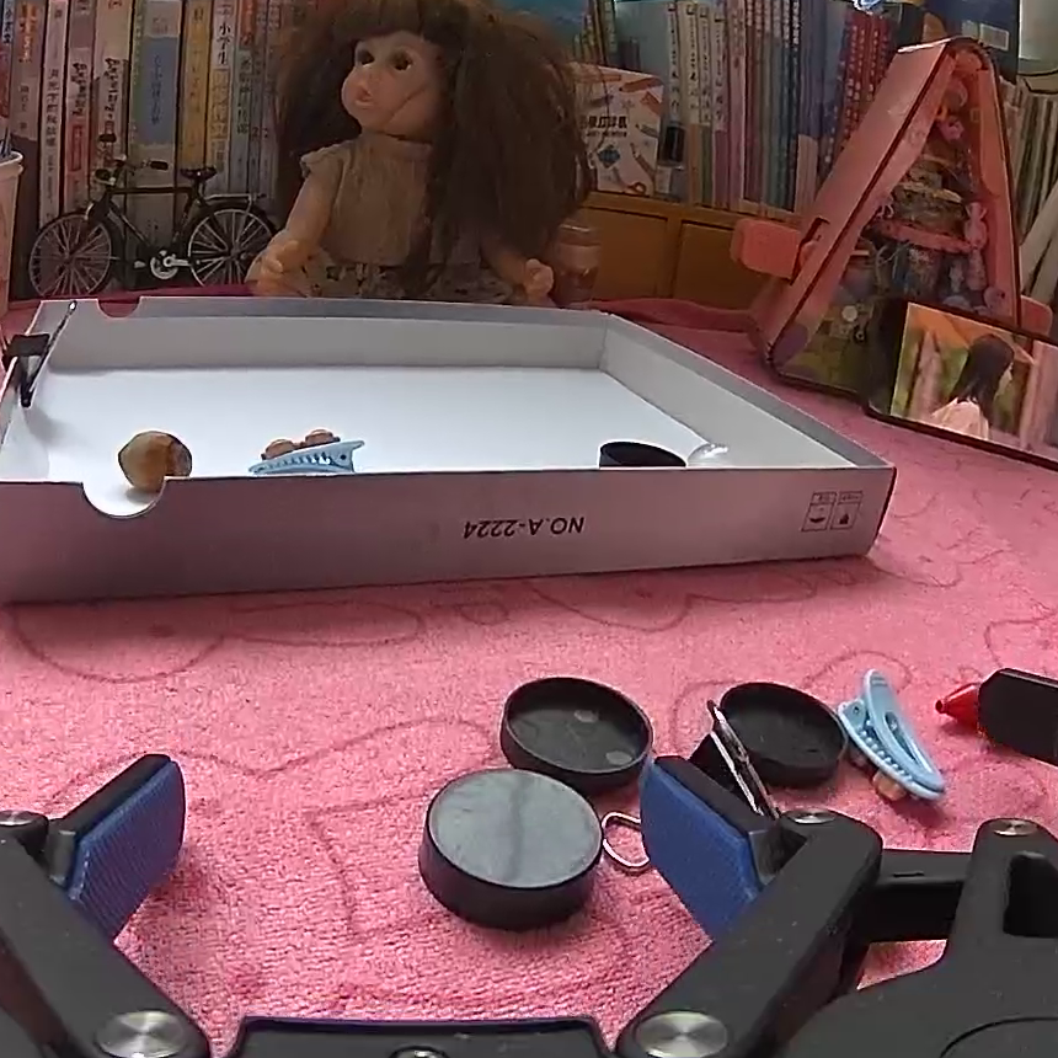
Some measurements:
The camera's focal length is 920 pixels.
1. Horizontally in the photo, is the path from the black round lid to the blue hair clip to the right or to the left?
right
2. Would a person carrying the white shallow box at 426,543 over to the blue hair clip have to move it toward the right or the left side of the photo?
right
3. To bring the blue hair clip over to the white shallow box at 426,543, does the robot need to move it down or up in the image?
up
